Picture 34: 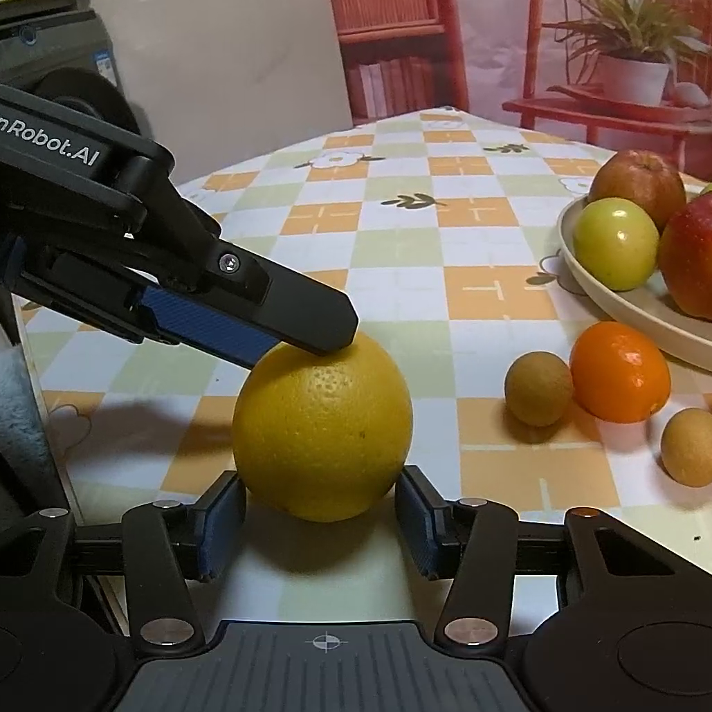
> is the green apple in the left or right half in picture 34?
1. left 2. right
2
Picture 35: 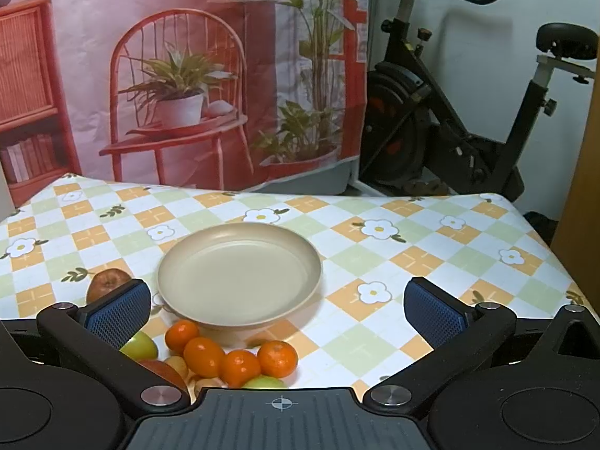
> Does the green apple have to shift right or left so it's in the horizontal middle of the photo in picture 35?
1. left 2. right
2
